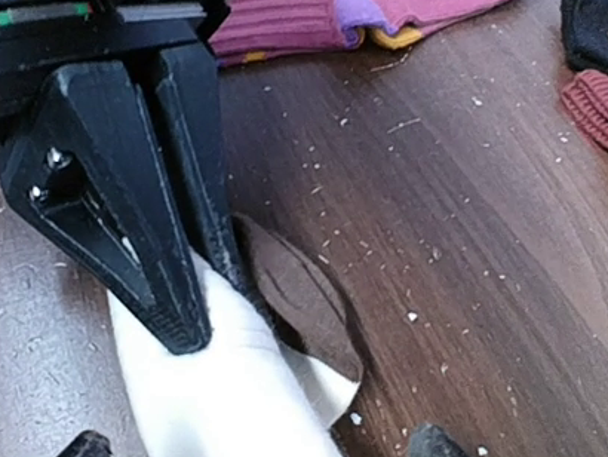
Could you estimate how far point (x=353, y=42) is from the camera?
23 cm from the camera.

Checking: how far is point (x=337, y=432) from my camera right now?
About 16 cm.

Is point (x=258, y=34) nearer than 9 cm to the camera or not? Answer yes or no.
no

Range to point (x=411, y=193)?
That's 20 cm.

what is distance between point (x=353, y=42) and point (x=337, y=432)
Roughly 18 cm in a straight line.

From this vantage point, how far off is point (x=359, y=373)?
15 cm.

